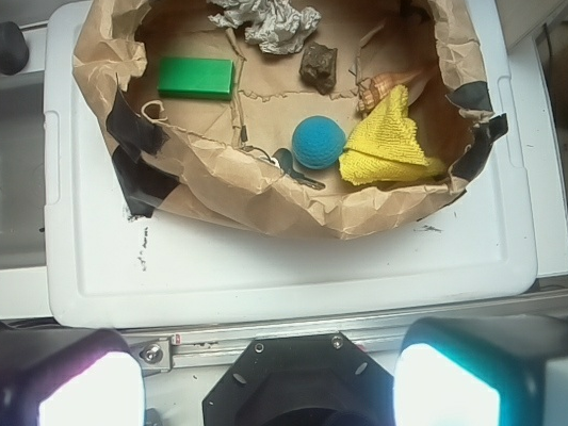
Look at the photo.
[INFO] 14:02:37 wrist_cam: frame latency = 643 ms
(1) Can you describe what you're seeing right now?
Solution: I'm looking down at a brown paper bag with its sides rolled down and black tape on it, holding a handful of assorted small objects and resting on a white plastic surface.
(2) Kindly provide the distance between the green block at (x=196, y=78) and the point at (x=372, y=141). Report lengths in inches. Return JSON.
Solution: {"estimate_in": 6.1}
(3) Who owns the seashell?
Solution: I can't tell who owns the seashell from a photo.
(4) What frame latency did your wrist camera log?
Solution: The logged frame latency was 643 ms.
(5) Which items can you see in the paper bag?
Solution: I can see a green block, crumpled foil, a brown lump, a seashell, a blue ball, a yellow cloth, a twig and a small dark item that may be a key.
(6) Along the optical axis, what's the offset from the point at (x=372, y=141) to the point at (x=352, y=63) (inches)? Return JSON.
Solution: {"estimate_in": 1.9}
